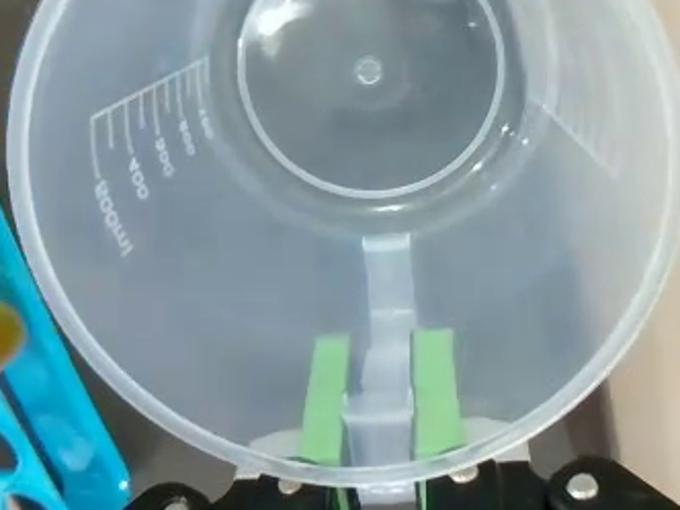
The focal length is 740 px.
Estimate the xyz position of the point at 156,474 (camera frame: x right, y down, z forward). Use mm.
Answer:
(-91, 112, 357)

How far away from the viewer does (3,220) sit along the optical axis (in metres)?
0.30

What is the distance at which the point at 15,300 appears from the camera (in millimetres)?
311

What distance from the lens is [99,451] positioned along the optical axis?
0.34 m

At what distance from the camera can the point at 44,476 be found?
0.29 metres

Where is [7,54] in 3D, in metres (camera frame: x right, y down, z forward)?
(-0.140, -0.082, 0.282)

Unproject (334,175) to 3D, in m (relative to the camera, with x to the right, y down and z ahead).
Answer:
(-0.001, -0.023, 0.217)

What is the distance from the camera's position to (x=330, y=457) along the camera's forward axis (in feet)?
0.38

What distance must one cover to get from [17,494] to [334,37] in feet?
0.80

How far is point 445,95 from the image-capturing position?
211 millimetres

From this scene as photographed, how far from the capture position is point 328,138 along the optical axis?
0.22m

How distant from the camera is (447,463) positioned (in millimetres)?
113

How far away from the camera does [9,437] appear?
28.1 cm
